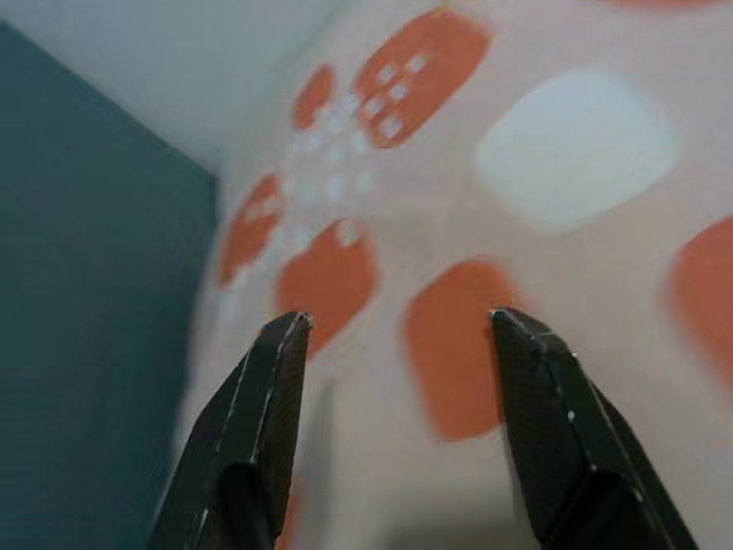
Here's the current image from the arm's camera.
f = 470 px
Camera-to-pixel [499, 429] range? 10.3 cm.
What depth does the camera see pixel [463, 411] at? 11.3 cm.
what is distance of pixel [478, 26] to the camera 17.6 cm.
